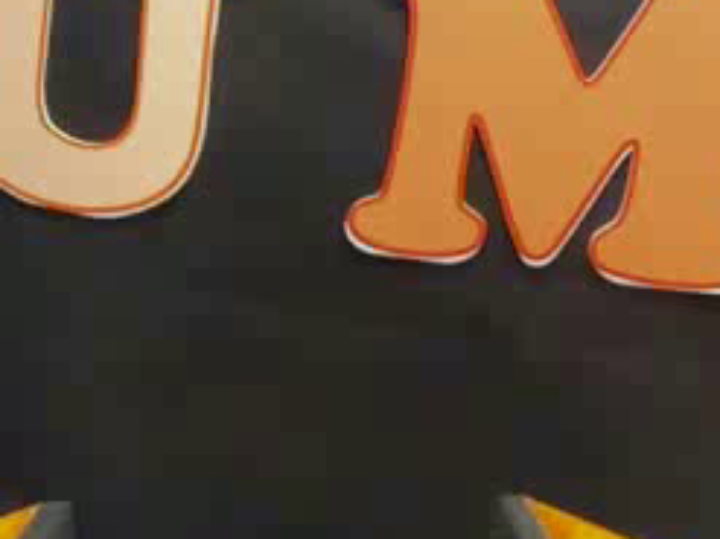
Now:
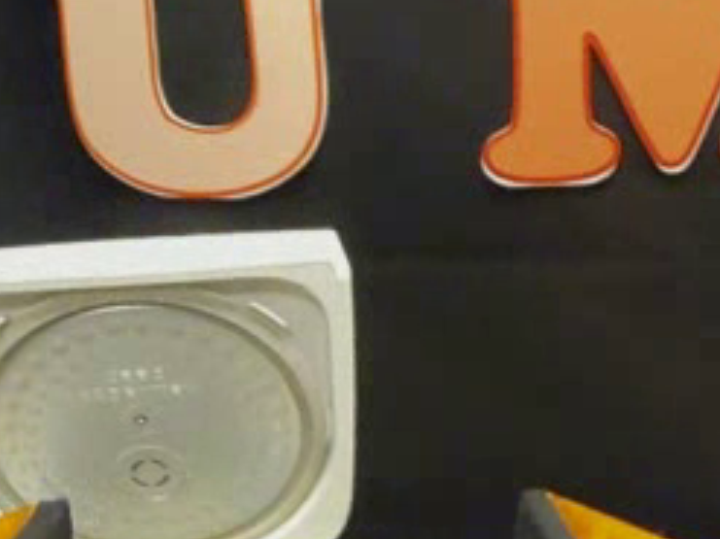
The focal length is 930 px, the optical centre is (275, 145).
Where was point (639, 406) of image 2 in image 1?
[453, 484]
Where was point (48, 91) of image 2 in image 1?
out of view
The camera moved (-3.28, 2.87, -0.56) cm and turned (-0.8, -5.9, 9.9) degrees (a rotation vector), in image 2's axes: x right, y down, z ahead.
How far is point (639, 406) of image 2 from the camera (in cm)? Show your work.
Match in image 1: (453, 484)
Lens distortion: too large to triangulate
Depth by eye ≈ 75.6 cm
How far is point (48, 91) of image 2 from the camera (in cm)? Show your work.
Match in image 1: out of view, so can't triangulate
Depth by eye ≈ 100.3 cm
